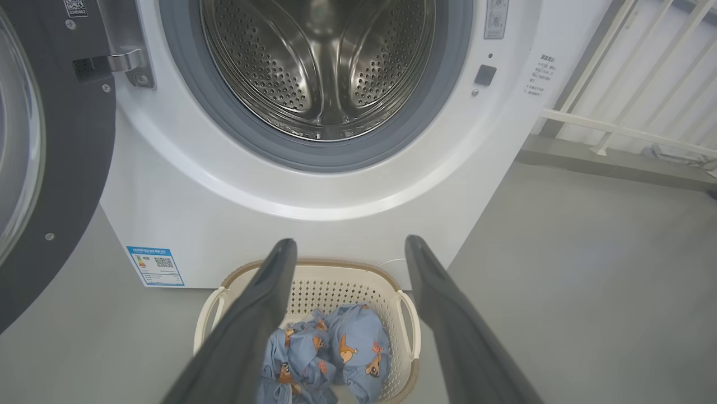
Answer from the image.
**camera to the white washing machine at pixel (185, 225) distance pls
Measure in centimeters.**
40.6 cm

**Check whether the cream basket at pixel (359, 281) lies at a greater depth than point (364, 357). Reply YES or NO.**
YES

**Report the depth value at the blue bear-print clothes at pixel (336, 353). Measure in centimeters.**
40.5 cm

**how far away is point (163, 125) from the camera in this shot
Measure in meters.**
0.321 m

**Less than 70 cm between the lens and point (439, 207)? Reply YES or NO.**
YES

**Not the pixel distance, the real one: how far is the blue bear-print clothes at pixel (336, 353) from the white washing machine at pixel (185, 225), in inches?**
11.6 in

